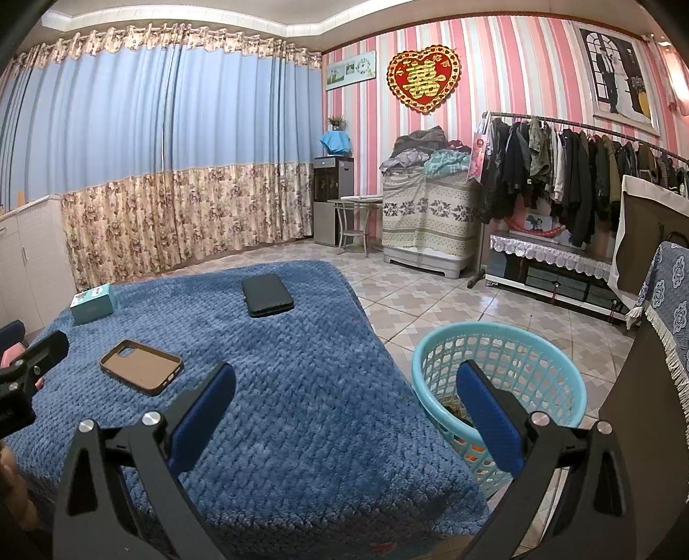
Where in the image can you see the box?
(92, 303)

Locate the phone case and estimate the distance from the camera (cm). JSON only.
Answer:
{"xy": [141, 368], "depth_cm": 28.0}

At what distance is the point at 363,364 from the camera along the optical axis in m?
0.322

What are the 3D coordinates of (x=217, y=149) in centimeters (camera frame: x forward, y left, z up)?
(223.6, 125.7, 129.4)

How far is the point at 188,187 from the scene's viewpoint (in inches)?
84.41

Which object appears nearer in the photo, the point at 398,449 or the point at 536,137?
the point at 398,449

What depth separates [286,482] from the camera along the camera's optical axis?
0.174m

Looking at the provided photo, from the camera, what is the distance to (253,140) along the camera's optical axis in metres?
2.474

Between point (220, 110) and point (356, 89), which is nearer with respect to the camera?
point (220, 110)

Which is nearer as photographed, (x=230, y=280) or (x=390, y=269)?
(x=230, y=280)

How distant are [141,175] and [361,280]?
2142mm

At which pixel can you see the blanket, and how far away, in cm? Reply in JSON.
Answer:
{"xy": [278, 390], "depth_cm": 27.9}

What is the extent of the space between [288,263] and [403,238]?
1.712m

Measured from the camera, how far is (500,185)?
153.8 cm

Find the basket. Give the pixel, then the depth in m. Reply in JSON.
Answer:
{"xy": [497, 346], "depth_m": 0.385}

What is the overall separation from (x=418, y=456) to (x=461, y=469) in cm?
4.6

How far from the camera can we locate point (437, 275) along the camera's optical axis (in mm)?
2125

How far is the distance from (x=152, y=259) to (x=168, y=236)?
0.265 metres

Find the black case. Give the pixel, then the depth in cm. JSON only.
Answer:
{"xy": [267, 294], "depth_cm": 48.3}

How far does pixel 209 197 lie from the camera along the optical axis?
2355 mm

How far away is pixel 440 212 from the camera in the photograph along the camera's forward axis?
1.940 meters

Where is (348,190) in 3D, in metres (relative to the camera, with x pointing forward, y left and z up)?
(2.948, -0.047, 1.011)
